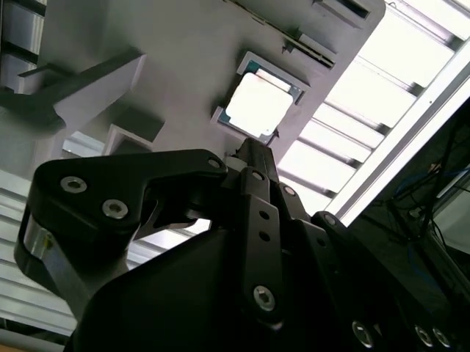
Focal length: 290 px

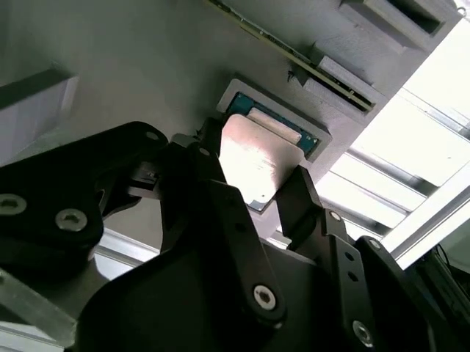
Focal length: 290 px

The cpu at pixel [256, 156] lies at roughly 5.9 inches from the camera.
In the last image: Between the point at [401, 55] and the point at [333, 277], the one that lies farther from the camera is the point at [401, 55].
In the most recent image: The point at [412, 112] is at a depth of 6.1 inches.
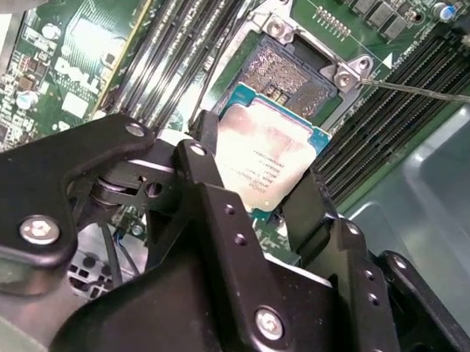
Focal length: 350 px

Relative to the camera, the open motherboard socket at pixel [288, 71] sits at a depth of 7.5 inches.
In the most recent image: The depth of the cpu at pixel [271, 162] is 6.0 inches.
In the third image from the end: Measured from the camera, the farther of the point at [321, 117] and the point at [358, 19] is the point at [321, 117].
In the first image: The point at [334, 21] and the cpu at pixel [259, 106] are 3.1 inches apart.
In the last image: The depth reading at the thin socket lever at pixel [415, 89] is 5.9 inches.
